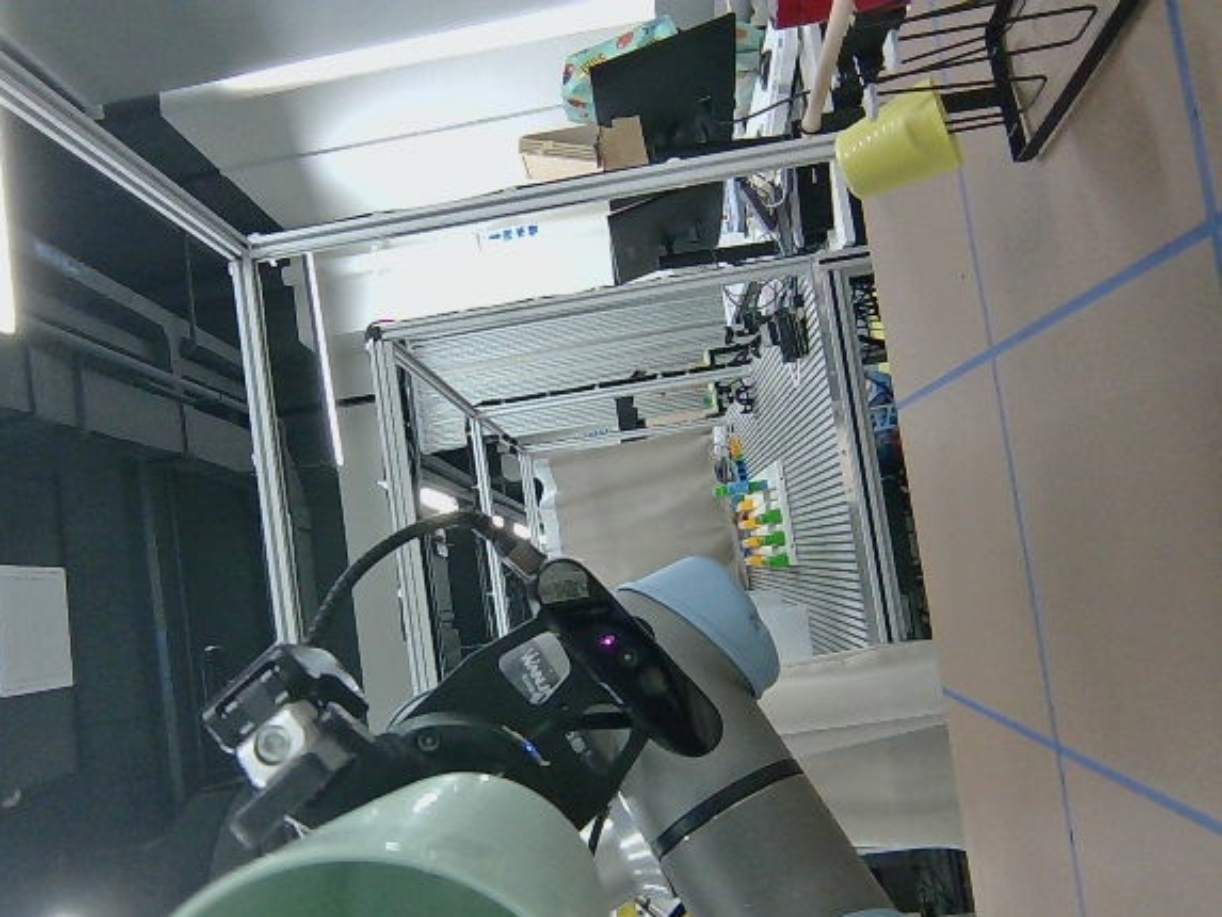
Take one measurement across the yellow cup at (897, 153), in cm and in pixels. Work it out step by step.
Physical size ≈ 6.0 cm
Opposite edges: (883, 110), (907, 183)
Size in the image = sqrt((907 - 883)^2 + (183 - 110)^2) = 77 px
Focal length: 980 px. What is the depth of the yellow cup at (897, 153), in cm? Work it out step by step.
Depth = focal length * physical size / size in the image = 980 * 6.0 / 77 = 76.4 cm
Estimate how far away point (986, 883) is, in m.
1.330
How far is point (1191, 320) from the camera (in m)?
0.641
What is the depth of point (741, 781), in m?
0.441
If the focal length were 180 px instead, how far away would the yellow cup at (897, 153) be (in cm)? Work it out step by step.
Depth = focal length * physical size / size in the image = 180 * 6.0 / 77 = 14.0 cm
